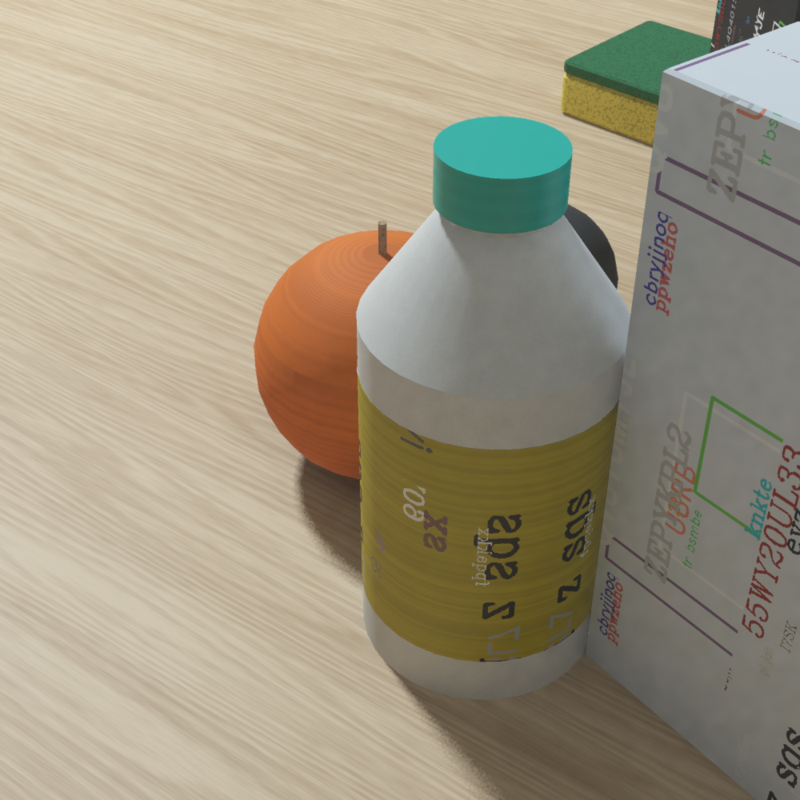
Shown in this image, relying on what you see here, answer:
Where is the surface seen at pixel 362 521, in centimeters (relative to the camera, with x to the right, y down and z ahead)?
(-1.0, 3.2, 33.5)

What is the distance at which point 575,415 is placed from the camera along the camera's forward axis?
28.5 cm

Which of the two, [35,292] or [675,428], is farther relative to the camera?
[35,292]

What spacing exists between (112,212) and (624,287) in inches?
8.58

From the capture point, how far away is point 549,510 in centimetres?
30.0

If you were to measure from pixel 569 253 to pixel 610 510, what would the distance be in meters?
0.070

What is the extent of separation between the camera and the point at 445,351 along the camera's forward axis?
0.913 feet

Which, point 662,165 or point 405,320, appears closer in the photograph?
point 662,165

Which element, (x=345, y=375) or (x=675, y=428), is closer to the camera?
(x=675, y=428)

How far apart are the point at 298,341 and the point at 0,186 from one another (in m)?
0.257

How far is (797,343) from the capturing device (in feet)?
0.807

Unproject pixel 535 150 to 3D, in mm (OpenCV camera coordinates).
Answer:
(29, -53, 274)

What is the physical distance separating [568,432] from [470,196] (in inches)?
2.29

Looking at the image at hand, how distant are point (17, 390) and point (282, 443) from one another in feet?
0.324

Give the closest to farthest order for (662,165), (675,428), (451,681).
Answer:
(662,165) → (675,428) → (451,681)

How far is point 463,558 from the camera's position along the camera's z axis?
306 millimetres

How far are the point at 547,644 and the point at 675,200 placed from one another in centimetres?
12.8

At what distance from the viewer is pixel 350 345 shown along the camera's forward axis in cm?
35.9

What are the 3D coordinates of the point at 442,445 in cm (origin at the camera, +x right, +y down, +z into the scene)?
(1.0, 1.0, 28.7)

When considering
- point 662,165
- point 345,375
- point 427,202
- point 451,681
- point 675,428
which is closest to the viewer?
point 662,165

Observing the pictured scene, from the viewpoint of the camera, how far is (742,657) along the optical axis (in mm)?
295

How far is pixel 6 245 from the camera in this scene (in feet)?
1.714

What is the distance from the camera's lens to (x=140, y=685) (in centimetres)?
34.1
